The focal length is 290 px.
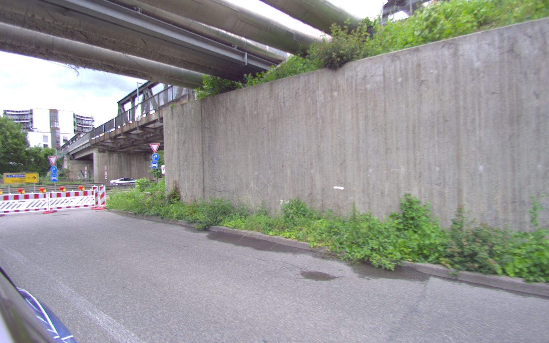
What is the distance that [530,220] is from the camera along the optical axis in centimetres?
448

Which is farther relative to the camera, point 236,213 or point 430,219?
point 236,213

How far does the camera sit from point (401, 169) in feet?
18.8

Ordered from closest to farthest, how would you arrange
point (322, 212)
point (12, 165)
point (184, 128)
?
point (322, 212) < point (184, 128) < point (12, 165)

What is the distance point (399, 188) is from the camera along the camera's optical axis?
5771 millimetres

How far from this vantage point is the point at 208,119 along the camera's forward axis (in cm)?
992

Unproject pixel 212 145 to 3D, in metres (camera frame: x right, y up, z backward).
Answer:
(-2.02, 0.86, -9.88)

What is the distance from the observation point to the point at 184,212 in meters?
9.11

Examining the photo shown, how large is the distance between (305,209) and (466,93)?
3943mm

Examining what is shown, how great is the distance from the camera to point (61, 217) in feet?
44.7

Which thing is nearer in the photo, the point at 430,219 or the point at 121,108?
the point at 430,219

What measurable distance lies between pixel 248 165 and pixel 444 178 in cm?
515

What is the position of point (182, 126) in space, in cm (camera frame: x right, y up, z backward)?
(-343, 166, -1115)

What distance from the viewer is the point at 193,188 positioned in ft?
35.2

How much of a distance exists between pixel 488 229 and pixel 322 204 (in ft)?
10.5

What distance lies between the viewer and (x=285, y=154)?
7.69 metres

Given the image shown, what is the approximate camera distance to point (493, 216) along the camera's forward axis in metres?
4.78

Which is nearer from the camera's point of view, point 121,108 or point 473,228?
point 473,228

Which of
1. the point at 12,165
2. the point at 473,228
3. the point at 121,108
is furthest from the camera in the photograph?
the point at 12,165

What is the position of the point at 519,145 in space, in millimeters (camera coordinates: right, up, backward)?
(3954, 394, -4535)

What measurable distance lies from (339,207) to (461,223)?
105 inches

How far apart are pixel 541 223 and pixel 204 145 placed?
8.88 metres

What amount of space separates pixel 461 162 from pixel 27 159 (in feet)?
241
